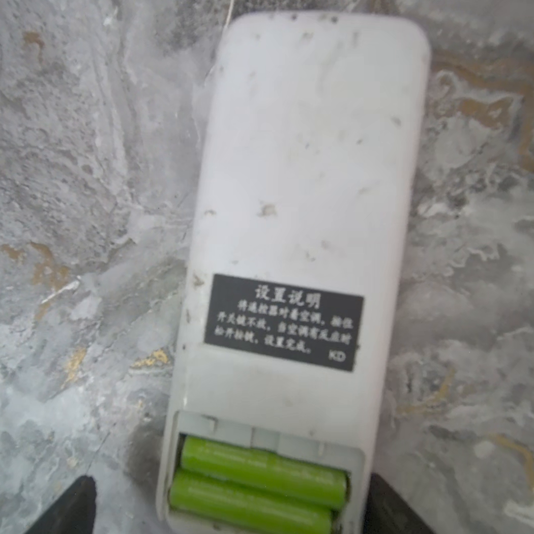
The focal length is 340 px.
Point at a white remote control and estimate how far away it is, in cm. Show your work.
Location: (306, 184)
Edges: (187, 274), (395, 300)
Span in the image = sqrt((395 - 187)**2 + (300 - 274)**2) = 210 px
Actual span ~ 5.2 cm
Depth = focal length * actual span / span in the image = 340 * 5.2 / 210 = 8.4 cm
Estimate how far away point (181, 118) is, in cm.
10.7
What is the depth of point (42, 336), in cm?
11.5
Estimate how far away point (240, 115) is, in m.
0.088
